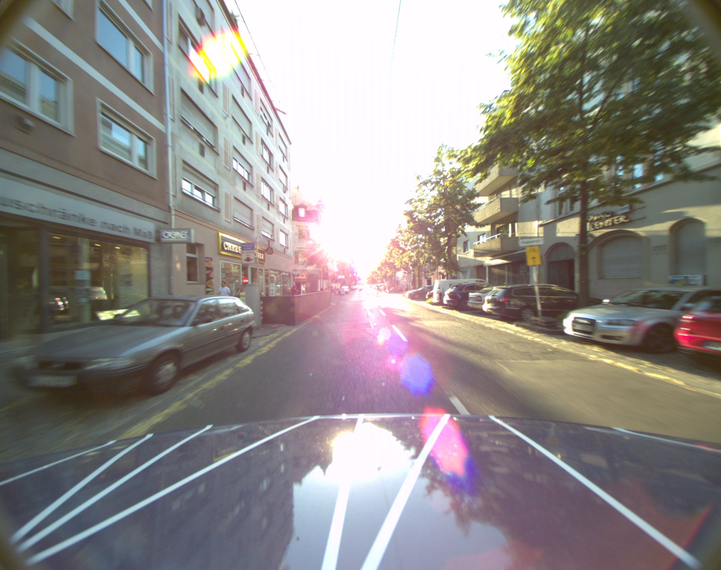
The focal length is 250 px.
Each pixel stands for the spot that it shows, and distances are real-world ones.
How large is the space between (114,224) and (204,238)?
14.5ft

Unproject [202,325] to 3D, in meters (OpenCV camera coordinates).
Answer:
(-3.44, 0.81, 5.44)

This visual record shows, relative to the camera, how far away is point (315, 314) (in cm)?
1483

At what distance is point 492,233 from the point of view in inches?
922

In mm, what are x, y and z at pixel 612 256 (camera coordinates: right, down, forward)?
(12561, -1558, 12710)

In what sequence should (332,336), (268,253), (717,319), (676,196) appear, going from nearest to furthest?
(717,319), (332,336), (676,196), (268,253)

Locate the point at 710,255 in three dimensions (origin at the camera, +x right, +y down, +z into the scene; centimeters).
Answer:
(1213, -112, 880)

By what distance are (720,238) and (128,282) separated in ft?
65.0

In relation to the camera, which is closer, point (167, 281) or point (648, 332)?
point (648, 332)

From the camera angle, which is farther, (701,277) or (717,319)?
(701,277)

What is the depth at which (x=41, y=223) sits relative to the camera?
17.8ft

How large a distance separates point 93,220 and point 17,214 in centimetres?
147

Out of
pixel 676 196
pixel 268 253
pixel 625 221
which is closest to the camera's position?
pixel 676 196

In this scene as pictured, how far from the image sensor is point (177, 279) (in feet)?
31.6

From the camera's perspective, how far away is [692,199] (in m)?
9.24

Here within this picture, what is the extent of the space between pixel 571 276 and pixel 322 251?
748 inches

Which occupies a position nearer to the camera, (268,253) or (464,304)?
(464,304)

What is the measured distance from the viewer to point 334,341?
7.70 metres

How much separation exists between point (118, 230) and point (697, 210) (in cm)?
1906

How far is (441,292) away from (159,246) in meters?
15.4

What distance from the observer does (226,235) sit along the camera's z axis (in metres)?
13.1

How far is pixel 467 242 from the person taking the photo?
1161 inches

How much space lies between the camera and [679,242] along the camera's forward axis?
9822 mm
